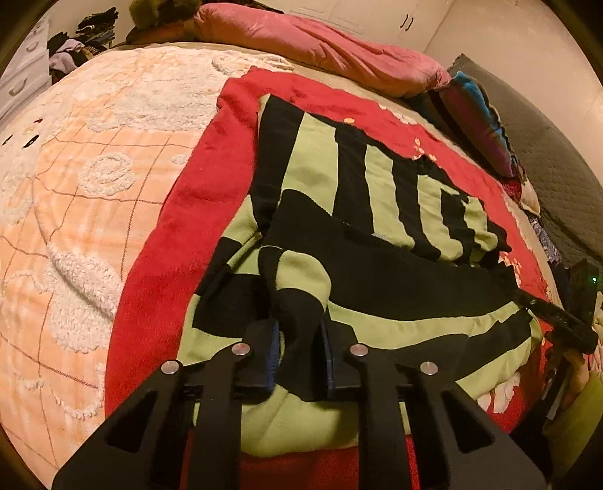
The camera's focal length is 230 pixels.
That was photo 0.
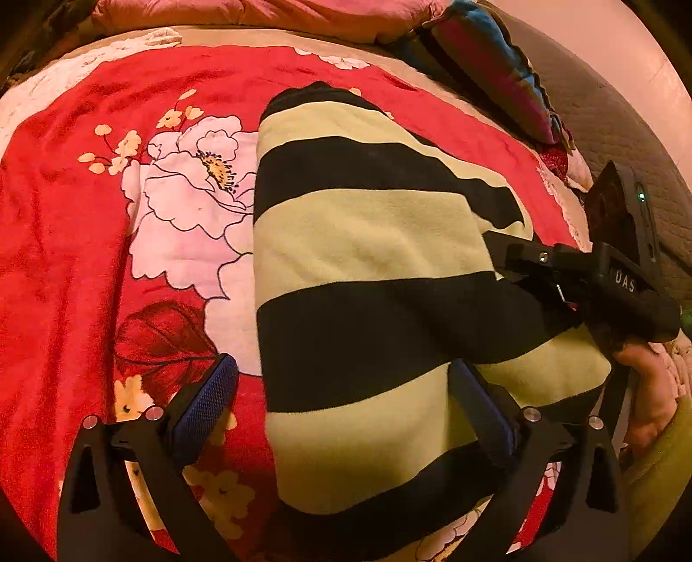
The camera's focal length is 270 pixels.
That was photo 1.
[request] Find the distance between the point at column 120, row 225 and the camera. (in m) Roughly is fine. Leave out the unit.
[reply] 0.11
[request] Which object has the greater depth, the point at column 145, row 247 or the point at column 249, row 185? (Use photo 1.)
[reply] point at column 249, row 185
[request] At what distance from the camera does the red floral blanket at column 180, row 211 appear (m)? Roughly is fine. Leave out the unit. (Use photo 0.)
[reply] 0.15
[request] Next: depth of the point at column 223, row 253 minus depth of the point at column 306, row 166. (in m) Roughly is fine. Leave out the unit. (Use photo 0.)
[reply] -0.05
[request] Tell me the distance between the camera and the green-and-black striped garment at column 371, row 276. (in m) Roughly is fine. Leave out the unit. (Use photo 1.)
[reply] 0.10
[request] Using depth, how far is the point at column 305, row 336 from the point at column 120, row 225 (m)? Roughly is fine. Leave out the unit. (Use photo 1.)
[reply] 0.12
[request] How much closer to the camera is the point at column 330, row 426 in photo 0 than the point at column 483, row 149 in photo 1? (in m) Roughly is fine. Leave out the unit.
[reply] 0.24
